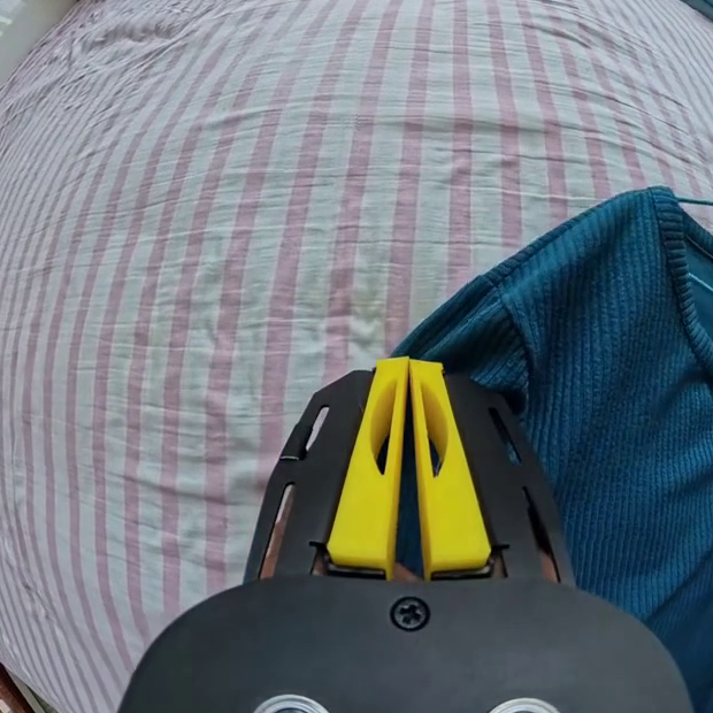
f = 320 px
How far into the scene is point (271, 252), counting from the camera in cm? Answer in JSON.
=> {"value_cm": 22.2}
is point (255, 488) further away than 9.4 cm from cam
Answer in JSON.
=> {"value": true}
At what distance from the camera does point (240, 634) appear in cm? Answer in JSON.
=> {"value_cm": 4.4}
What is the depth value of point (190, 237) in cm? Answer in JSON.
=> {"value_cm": 23.2}
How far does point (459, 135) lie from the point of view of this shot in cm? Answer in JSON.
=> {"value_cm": 21.7}
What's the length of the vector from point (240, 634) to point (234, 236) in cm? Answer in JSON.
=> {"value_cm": 24.0}
